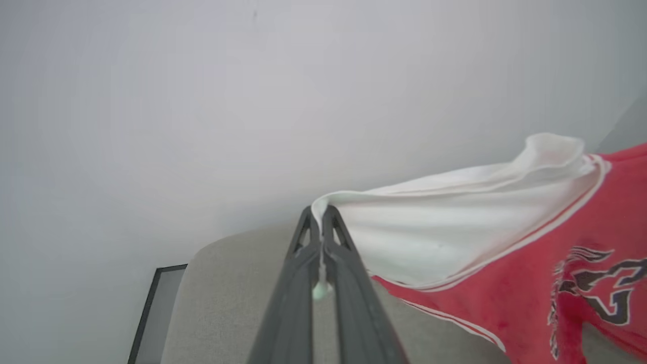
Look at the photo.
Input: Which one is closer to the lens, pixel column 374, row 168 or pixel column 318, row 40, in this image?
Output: pixel column 318, row 40
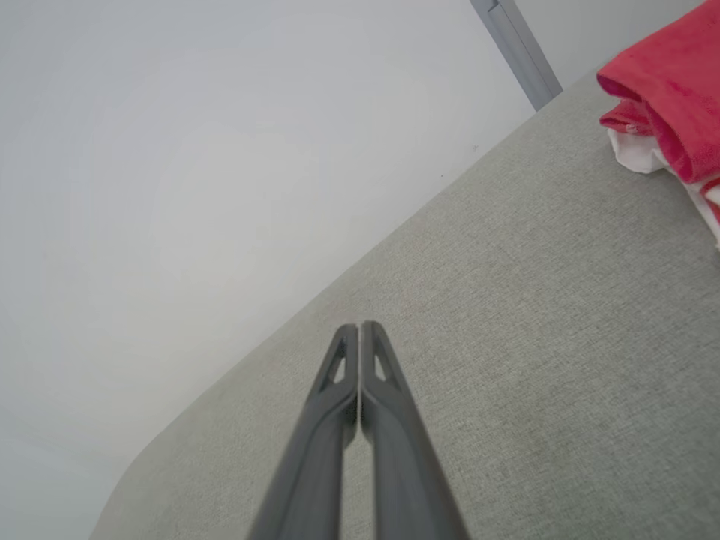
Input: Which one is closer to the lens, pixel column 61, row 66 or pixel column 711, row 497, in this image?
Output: pixel column 711, row 497
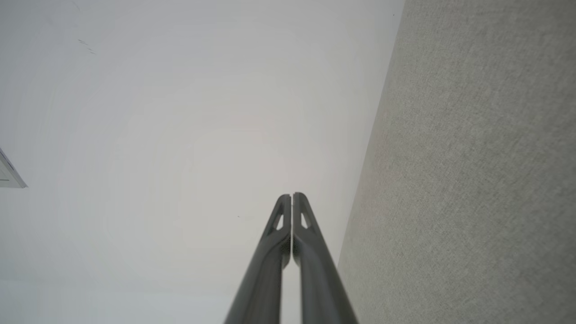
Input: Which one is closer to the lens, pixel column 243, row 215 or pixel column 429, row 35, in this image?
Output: pixel column 429, row 35
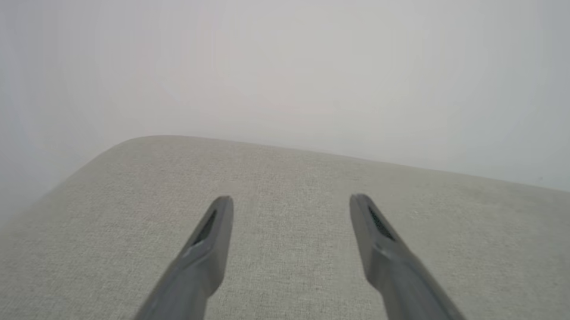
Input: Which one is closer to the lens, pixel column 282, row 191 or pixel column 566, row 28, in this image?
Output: pixel column 282, row 191
